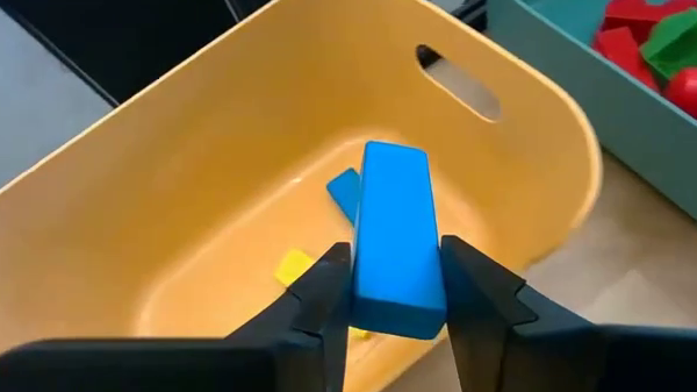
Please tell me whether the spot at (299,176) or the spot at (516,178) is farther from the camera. spot at (299,176)
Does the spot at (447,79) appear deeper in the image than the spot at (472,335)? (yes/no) Yes.
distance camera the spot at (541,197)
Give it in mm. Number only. 171
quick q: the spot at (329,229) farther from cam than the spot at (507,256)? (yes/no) Yes.
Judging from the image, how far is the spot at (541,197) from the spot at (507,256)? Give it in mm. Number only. 51
